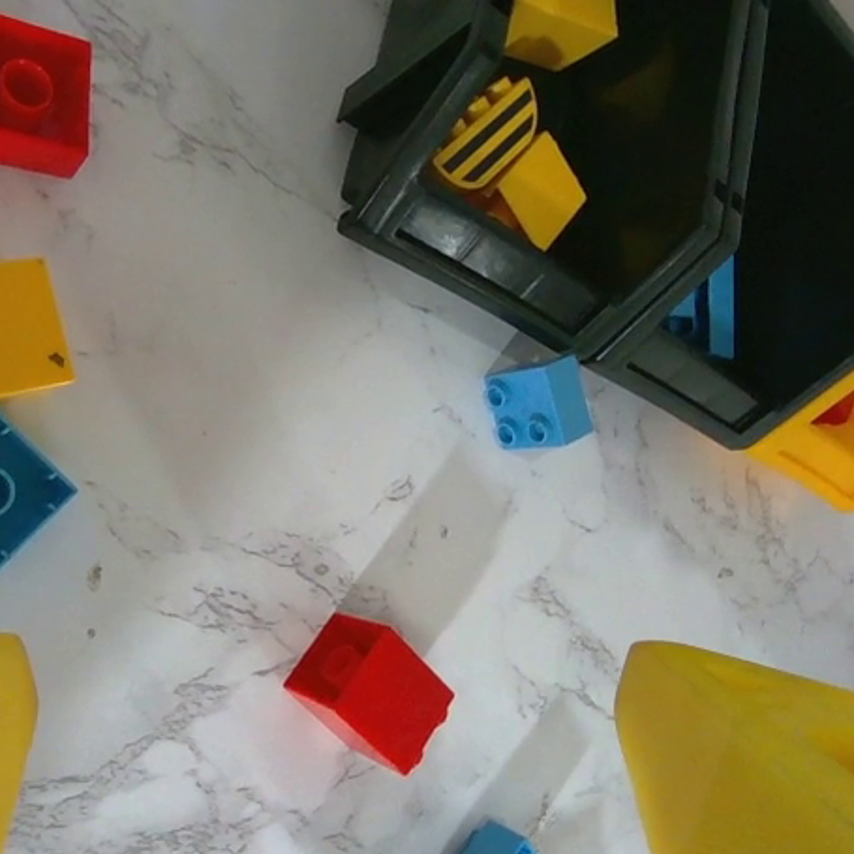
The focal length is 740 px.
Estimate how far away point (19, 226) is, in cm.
20.7
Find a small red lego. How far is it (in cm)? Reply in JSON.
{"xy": [365, 684], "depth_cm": 22.6}
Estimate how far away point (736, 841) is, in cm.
6.9
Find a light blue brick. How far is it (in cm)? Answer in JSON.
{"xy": [535, 402], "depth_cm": 28.3}
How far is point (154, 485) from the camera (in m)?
0.225
